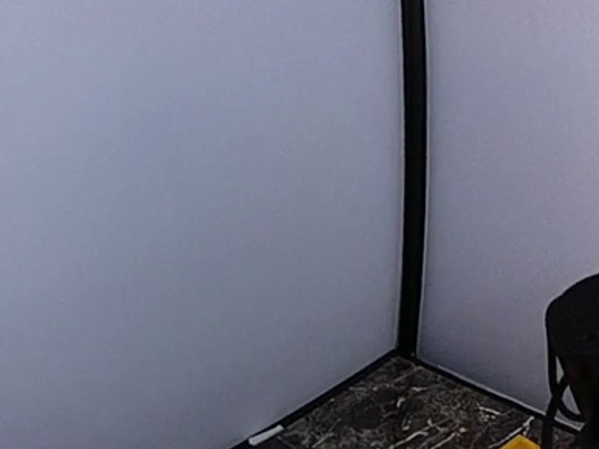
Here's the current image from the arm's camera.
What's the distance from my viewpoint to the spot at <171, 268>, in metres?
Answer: 0.649 metres
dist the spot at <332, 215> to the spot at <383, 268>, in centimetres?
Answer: 18.5 centimetres
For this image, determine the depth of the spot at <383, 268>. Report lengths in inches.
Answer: 37.7 inches
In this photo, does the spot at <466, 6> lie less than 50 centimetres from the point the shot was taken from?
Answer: No
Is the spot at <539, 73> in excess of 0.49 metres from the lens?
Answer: Yes
